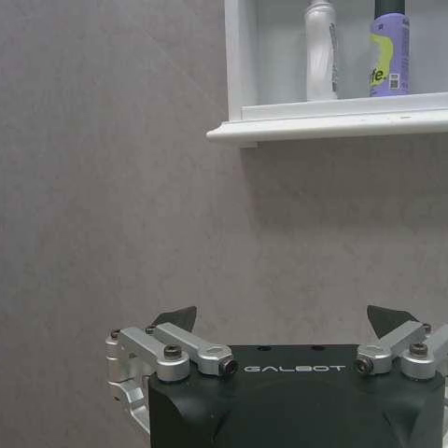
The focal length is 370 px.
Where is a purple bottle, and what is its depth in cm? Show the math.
Pixel: (389, 37)
Edges: (372, 48), (407, 48)
Span in pixels = 407 - 372 = 35 px
Real span ≈ 4.0 cm
Distance from the camera = focal length * real span / span in pixels = 370 * 4.0 / 35 = 42.3 cm
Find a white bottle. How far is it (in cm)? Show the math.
Pixel: (321, 33)
Edges: (307, 50), (336, 50)
Span in pixels = 336 - 307 = 29 px
Real span ≈ 3.6 cm
Distance from the camera = focal length * real span / span in pixels = 370 * 3.6 / 29 = 45.9 cm
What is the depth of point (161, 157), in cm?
58.6
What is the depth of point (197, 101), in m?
0.559
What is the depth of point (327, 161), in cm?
52.4
